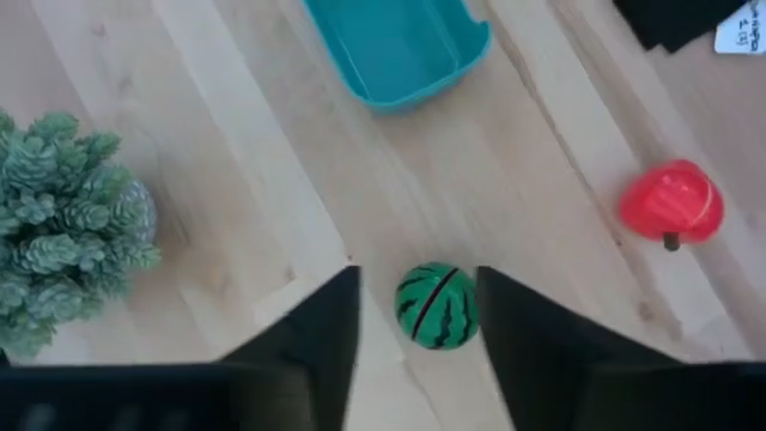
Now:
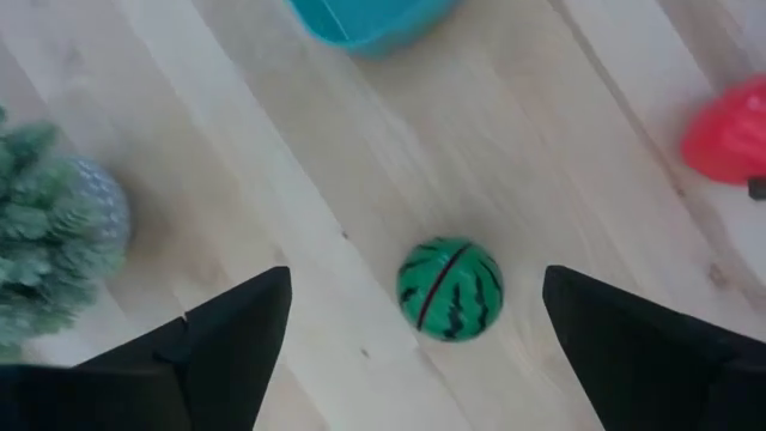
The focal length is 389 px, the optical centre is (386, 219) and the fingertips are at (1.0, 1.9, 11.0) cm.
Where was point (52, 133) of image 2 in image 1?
[115, 144]
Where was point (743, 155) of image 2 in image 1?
[660, 216]
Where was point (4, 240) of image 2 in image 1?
[70, 228]
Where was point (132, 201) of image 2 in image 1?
[159, 211]
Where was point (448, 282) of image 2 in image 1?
[440, 297]
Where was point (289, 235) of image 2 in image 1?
[300, 253]
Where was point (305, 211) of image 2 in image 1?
[317, 234]
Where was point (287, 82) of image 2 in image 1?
[316, 128]
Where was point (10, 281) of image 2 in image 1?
[70, 264]
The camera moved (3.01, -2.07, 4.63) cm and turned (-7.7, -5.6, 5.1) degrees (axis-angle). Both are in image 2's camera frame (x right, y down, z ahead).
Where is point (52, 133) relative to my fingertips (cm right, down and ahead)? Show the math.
Same point in image 1: (115, 144)
Lens distortion: small
With the camera's turn undone = (115, 144) rotated by (7.7, 5.6, -5.1) degrees = (153, 117)
Shift in x = 153 - 52 = 101 px
Pixels from centre = 153 - 386 = -233 px
Depth = (focal length * move right - pixels from centre * move ahead) / shift = (389 * 3.01 - (-233) * 4.63) / 101 = (1170.89 - (-1078.79)) / 101 = 2249.68 / 101 = 22.3 cm
Right of the camera: about -19.4 cm
Down from the camera: about -5.0 cm
From the fingertips = (right, down, depth) - fingertips = (-19.4, -5.0, 22.3) - (1.0, 1.9, 11.0) = (-20.4, -6.9, 11.3) cm
Between the fingers? no
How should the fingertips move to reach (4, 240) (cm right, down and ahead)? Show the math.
Same point in image 1: (70, 228)
Lens distortion: small
With the camera's turn undone = (70, 228) rotated by (7.7, 5.6, -5.1) degrees = (128, 201)
Shift in x = 128 - 4 = 124 px
Pixels from centre = 128 - 386 = -258 px
Depth = (focal length * move right - pixels from centre * move ahead) / shift = (389 * 3.01 - (-258) * 4.63) / 124 = (1170.89 - (-1194.54)) / 124 = 2365.43 / 124 = 19.1 cm
Right of the camera: about -19.0 cm
Down from the camera: about 1.0 cm
From the fingertips = (right, down, depth) - fingertips = (-19.0, 1.0, 19.1) - (1.0, 1.9, 11.0) = (-20.0, -0.9, 8.1) cm
Between the fingers? no
